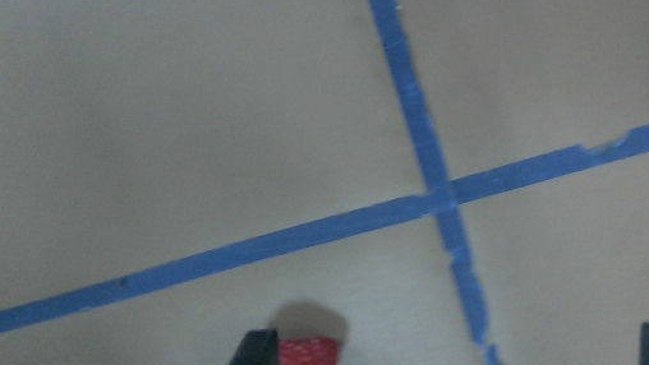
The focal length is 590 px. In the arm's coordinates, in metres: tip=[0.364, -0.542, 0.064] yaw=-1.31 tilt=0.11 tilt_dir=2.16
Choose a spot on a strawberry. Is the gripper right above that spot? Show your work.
Strawberry: at (308, 360)
Going straight down, the gripper lands at: (462, 251)
Error right in the picture ≈ -0.058 m
Error up in the picture ≈ -0.040 m
Picture right, in the arm's axes = (cos(yaw), sin(yaw)) = (cos(-1.31), sin(-1.31)) = (0.258, -0.966)
Picture up, in the arm's axes = (-sin(yaw), cos(yaw)) = (0.966, 0.258)
Move = error right × picture right + error up × picture up = -0.058 × (0.258, -0.966) + (-0.040) × (0.966, 0.258) = (-0.054, 0.046) m
Target = tip + move = (0.364, -0.542) + (-0.054, 0.046) = (0.310, -0.496) m
Distance to move = √((-0.054)² + 0.046²) = 0.071 m
Lined up (within 0.02 m)? 0.071 ≥ 0.02, so no
